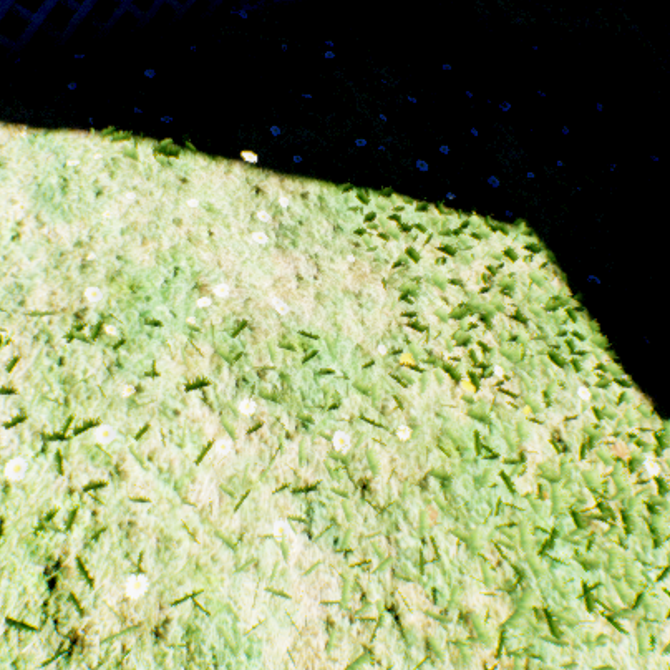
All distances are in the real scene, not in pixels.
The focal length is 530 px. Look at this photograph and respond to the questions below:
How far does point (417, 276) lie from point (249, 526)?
62.4 inches

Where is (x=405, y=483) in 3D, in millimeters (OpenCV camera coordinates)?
(311, 654, 2502)

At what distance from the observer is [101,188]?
2.72 meters

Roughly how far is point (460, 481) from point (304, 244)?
1477 mm

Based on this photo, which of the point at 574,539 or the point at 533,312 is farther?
the point at 533,312

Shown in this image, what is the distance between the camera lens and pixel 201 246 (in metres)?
2.74

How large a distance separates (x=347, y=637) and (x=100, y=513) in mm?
1080

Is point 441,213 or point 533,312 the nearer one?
point 533,312

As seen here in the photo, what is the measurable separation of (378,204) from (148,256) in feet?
4.86

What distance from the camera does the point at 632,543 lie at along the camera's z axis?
2.75 metres

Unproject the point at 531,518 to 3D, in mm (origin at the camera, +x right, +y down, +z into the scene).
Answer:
(914, 841, 2651)

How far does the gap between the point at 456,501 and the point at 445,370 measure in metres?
0.60

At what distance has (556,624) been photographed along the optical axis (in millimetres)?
2384

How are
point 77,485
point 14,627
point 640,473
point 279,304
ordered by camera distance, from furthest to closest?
point 640,473, point 279,304, point 77,485, point 14,627

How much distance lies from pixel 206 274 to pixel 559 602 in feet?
7.26

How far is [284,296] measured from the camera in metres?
2.77

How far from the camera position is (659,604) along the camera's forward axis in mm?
2658

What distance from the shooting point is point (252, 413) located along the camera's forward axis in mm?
2448

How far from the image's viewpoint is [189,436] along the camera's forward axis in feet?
7.62

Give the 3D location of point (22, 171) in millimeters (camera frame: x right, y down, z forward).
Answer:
(-1680, -883, 2681)

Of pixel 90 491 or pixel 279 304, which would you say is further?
pixel 279 304

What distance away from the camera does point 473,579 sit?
2.45 m

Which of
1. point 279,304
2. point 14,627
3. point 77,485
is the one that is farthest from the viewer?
point 279,304
